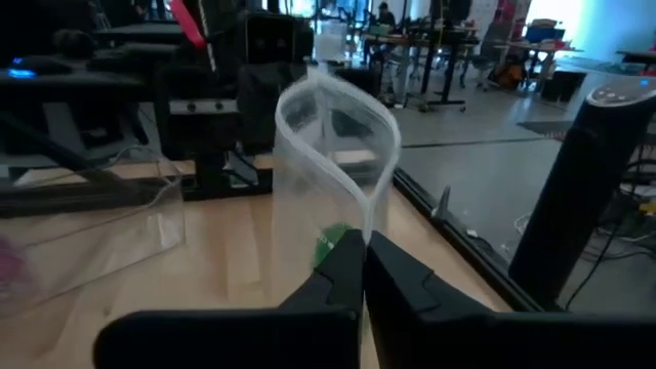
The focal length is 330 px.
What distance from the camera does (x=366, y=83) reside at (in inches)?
12.15

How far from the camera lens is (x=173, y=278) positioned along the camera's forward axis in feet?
1.400

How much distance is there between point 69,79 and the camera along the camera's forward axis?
82.0cm

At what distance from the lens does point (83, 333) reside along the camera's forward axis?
350mm

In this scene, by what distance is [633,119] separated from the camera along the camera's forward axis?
69.6cm

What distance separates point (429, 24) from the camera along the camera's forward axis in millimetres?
4109

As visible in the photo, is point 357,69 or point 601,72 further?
point 601,72

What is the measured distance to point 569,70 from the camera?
187.02 inches

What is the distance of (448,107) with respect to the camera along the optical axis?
15.509 feet

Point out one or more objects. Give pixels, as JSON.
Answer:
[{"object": "green roll", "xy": [330, 244]}]

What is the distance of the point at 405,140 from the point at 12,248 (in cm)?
329.1

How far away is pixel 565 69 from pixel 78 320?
6.110 m

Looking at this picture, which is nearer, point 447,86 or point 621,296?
point 621,296

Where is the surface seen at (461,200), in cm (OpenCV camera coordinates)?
(95.5, 10.1, 241.9)

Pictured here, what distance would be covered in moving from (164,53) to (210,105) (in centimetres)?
74.3

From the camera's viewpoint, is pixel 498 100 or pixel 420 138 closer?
pixel 420 138

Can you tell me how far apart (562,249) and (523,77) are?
211.94 inches

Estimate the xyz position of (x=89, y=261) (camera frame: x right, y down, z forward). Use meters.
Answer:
(-0.325, 0.101, 0.443)
